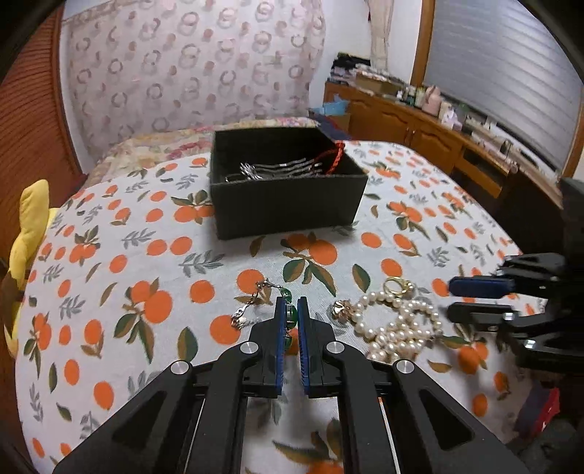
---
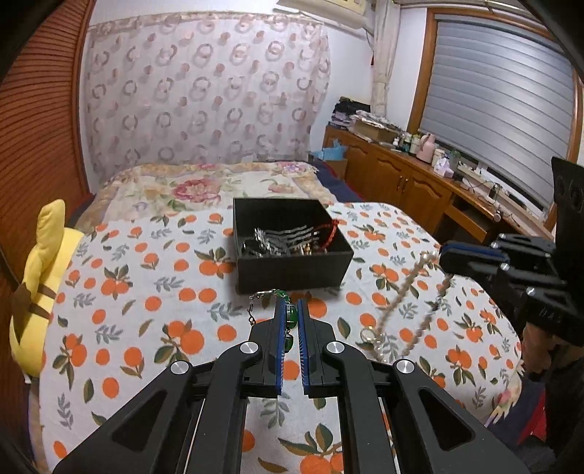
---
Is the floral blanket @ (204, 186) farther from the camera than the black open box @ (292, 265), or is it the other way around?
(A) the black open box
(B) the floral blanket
B
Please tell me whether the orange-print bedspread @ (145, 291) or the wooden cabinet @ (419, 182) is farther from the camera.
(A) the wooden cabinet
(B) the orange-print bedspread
A
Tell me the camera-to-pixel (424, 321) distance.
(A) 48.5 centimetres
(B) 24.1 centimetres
B
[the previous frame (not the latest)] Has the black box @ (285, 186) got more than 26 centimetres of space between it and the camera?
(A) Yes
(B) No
B
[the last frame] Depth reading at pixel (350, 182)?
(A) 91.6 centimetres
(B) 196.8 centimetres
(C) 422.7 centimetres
B
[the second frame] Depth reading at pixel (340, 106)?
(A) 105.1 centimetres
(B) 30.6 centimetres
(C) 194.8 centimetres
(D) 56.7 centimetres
C
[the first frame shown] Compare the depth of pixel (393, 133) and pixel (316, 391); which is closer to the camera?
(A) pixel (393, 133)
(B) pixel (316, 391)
B
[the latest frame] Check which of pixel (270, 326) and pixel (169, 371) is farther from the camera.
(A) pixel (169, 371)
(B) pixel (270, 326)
B
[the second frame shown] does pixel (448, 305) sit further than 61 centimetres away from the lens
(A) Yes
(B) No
B
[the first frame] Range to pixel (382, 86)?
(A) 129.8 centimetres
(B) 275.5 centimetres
A
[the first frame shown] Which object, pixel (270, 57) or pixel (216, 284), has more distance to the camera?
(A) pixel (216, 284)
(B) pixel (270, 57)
B
